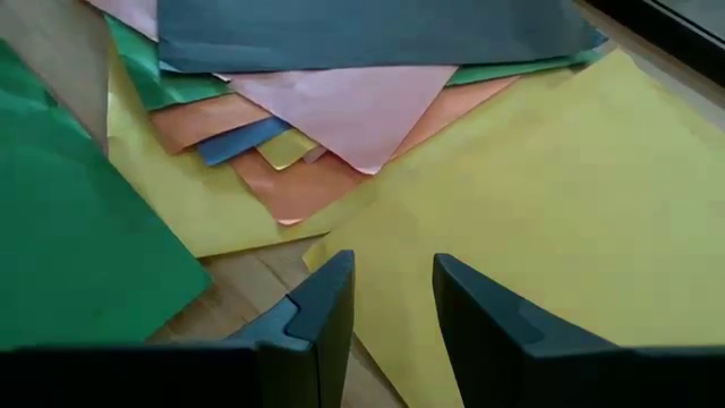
What is the depth value of point (653, 129)?
26.1cm
What distance separates point (509, 59) from the camera?
23.6cm
Looking at this photo, what's the depth of point (286, 25)?
21.4cm
Find the real distance, not the image one, between point (27, 56) and point (370, 74).
17.9cm
